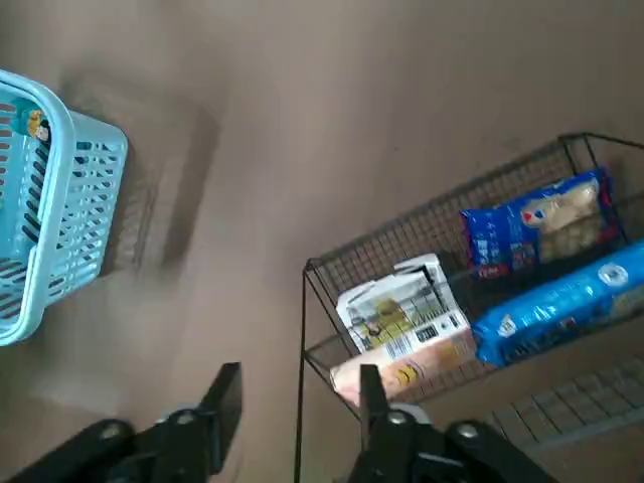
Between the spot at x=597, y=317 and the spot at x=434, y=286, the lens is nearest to the spot at x=597, y=317.
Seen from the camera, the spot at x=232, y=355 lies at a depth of 647 millimetres.
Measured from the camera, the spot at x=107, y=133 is 537 millimetres away.
